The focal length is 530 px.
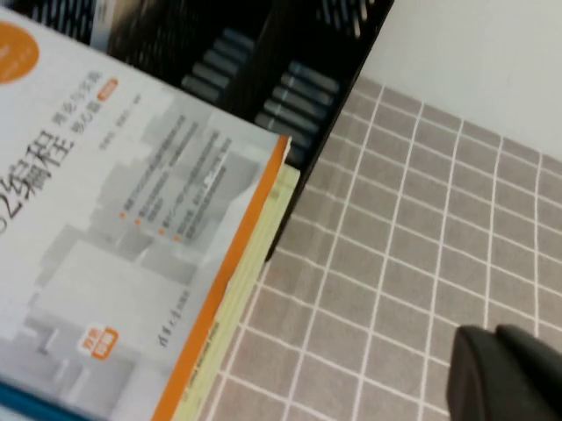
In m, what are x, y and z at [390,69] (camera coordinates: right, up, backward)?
(0.127, 0.175, -0.612)

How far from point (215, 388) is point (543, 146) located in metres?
0.480

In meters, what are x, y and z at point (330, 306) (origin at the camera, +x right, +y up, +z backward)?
(0.043, -0.070, -0.439)

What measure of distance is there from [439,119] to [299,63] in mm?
174

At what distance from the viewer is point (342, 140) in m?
0.558

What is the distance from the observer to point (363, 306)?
0.448 metres

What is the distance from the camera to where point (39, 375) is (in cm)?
22.9

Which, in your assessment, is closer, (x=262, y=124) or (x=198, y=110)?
(x=198, y=110)

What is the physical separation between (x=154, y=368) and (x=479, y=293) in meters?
0.343

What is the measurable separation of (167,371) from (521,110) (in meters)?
0.521

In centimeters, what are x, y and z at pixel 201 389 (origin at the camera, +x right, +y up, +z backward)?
(-3.7, -8.1, -25.7)

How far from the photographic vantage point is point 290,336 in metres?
0.414

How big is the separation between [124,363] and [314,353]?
0.201 m

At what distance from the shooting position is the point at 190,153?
311 millimetres

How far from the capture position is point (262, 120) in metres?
0.537

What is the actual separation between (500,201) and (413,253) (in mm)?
139

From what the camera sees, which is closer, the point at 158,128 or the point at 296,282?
the point at 158,128

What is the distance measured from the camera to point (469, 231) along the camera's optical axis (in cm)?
53.2

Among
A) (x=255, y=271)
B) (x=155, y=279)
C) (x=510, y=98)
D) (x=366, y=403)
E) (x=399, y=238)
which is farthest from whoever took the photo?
(x=510, y=98)

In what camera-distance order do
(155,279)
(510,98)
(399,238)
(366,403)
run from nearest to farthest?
1. (155,279)
2. (366,403)
3. (399,238)
4. (510,98)

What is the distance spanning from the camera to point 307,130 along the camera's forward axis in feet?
1.793

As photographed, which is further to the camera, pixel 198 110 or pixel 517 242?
pixel 517 242

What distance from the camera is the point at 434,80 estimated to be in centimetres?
60.6
